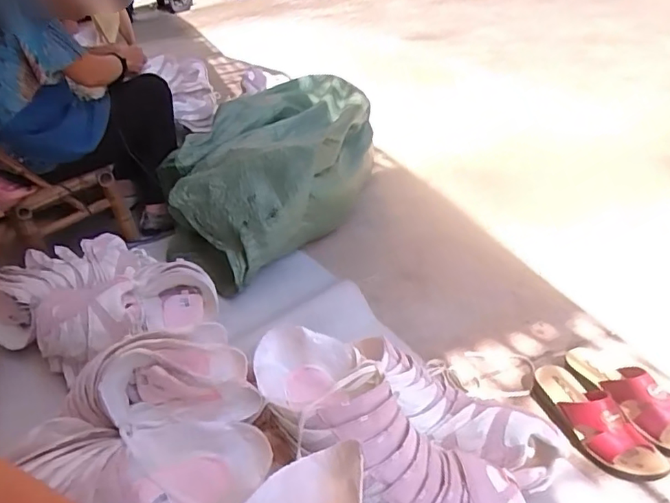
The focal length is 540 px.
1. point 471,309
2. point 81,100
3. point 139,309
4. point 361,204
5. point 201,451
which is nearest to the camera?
point 201,451

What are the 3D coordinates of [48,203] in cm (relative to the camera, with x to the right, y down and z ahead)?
(-74.3, -12.5, 132.8)

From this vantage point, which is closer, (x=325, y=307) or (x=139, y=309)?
(x=139, y=309)

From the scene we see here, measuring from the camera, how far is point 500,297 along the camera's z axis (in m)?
1.23

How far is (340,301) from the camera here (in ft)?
4.01

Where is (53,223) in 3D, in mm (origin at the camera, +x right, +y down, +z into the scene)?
(-758, -74, 1383)

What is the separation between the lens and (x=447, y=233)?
1388mm

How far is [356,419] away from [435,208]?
0.89 meters

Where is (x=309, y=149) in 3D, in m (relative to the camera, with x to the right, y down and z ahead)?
(-0.060, -0.233, 1.229)

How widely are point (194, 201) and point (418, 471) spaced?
845mm

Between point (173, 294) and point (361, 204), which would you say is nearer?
point (173, 294)

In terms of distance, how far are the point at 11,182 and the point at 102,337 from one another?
0.58m

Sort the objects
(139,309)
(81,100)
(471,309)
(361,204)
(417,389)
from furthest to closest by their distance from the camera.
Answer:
(361,204)
(81,100)
(471,309)
(139,309)
(417,389)

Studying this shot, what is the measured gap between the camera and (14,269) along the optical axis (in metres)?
1.17

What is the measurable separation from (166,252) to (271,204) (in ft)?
1.42

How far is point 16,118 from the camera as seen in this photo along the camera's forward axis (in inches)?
46.44

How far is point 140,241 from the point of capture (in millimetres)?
1504

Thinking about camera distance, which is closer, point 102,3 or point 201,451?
point 201,451

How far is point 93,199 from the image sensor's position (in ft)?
4.62

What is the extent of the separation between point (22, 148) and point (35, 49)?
0.763 feet

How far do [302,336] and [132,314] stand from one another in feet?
1.36

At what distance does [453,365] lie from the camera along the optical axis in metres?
1.06

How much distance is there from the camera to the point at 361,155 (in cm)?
141.2
